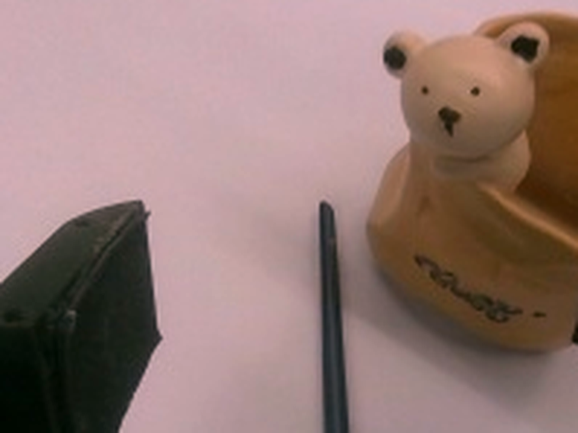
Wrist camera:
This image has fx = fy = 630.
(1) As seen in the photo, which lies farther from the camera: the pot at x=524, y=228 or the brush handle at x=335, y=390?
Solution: The brush handle is more distant.
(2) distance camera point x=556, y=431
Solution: Close to 0.189 metres.
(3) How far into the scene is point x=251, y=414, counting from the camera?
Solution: I'd estimate 0.195 metres.
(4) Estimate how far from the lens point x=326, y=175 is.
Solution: 0.233 metres.
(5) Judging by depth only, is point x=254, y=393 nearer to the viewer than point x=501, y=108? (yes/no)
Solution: no
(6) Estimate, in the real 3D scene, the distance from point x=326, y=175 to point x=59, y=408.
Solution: roughly 0.170 metres
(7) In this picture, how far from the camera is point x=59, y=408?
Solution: Maybe 0.071 metres.
